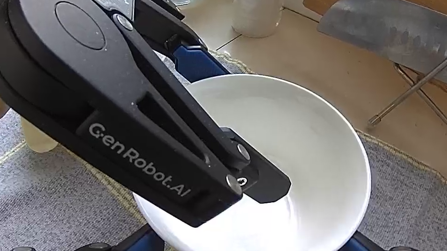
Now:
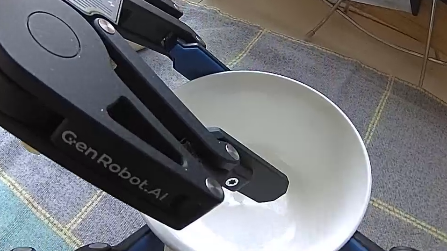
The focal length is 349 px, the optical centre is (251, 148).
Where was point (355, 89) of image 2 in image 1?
[430, 225]
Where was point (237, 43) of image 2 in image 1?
hidden
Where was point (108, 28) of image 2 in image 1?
moved
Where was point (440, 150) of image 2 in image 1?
out of view
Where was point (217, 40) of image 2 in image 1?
hidden
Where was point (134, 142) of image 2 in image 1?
on the gripper
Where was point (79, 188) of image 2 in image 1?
out of view
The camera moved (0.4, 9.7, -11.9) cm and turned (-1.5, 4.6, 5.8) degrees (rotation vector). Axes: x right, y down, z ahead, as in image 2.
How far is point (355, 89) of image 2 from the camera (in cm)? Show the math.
Match in image 1: (430, 225)
Lens distortion: too large to triangulate
Depth by eye ≈ 34.4 cm
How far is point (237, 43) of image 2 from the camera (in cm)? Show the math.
Match in image 1: hidden, so can't triangulate
Depth by eye ≈ 37.0 cm
